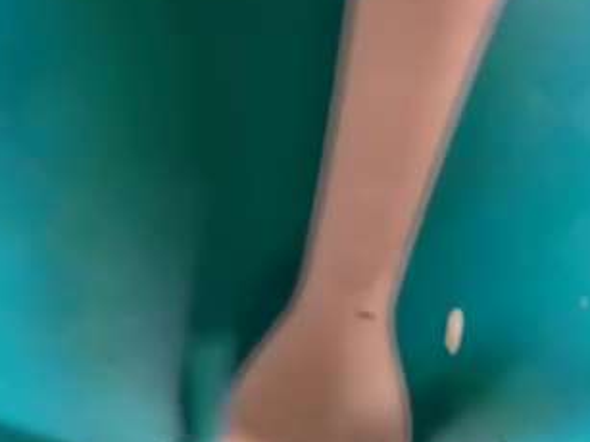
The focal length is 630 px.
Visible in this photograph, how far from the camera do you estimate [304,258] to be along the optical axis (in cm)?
9.0

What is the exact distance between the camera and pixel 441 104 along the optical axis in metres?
0.08

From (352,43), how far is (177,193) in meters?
0.03

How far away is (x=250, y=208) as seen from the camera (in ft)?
0.29

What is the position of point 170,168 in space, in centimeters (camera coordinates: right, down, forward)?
(-1.7, -0.7, 8.7)

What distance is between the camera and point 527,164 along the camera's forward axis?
0.272 feet

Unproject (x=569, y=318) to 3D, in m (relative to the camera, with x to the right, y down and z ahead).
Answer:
(0.040, 0.014, 0.090)

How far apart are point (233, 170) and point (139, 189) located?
0.01 metres

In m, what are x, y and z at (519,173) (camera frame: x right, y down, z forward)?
(0.030, -0.006, 0.083)

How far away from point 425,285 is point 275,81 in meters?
0.04

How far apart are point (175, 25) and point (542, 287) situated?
0.06 meters

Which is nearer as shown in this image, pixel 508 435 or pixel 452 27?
pixel 452 27

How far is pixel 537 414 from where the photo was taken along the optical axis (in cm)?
9.5

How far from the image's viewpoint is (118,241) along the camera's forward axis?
3.61 inches

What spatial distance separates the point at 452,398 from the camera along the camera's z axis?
0.10 meters

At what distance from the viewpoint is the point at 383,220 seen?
0.09 meters

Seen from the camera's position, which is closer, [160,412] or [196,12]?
[196,12]

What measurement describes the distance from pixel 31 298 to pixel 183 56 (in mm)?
45

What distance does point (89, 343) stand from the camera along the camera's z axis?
98mm

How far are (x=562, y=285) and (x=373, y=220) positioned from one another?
0.03m
